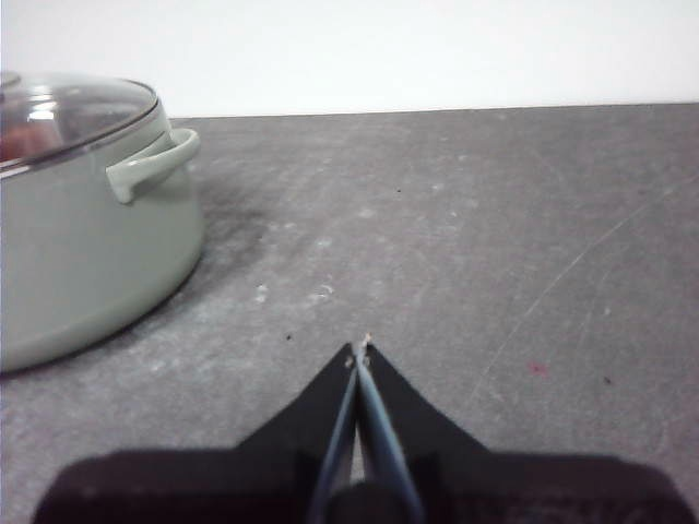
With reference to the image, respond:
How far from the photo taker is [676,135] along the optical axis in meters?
0.56

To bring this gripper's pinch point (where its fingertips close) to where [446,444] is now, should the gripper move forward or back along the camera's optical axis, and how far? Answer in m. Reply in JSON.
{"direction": "back", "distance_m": 0.053}

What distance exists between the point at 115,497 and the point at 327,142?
64.9 centimetres

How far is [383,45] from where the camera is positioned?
716mm

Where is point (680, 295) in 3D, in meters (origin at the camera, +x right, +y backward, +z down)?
(0.213, -0.327, 0.023)

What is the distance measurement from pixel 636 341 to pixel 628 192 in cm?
21.0

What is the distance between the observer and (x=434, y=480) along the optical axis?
60mm

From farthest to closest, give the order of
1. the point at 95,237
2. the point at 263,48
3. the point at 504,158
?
the point at 263,48, the point at 504,158, the point at 95,237

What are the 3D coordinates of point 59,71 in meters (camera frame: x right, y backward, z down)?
(-0.529, -0.874, -0.335)

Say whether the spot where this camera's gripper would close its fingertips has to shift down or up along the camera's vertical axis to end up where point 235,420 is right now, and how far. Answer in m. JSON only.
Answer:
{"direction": "down", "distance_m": 0.065}

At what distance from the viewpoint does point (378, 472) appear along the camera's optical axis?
10.2cm

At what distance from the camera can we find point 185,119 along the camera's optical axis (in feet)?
2.83

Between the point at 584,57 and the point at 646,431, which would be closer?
the point at 646,431

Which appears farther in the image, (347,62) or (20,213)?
(347,62)

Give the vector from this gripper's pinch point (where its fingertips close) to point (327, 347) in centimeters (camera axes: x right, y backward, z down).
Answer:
(-2.0, -18.9, 3.1)

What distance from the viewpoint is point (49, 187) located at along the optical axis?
282 mm

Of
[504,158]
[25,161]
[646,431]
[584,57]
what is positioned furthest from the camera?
[584,57]

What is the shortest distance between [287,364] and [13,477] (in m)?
0.16

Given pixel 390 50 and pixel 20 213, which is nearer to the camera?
pixel 20 213

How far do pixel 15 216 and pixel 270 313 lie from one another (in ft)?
0.54

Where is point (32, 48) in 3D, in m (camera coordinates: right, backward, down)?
(-0.570, -0.859, -0.371)

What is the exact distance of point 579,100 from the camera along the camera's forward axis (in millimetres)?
688

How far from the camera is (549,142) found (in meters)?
0.58

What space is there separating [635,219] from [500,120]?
302 mm

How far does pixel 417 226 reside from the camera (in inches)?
17.57

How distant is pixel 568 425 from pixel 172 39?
2.640ft

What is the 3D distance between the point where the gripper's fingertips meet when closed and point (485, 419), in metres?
0.16
